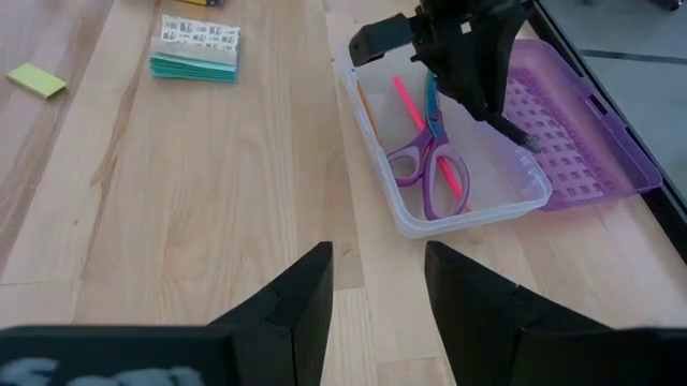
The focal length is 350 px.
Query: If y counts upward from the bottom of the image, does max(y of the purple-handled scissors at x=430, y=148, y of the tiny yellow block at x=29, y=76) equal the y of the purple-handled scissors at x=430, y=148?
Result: no
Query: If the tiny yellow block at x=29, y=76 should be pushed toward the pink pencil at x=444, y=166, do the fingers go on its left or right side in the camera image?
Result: left
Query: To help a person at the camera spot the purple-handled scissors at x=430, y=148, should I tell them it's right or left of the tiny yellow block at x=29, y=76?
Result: right
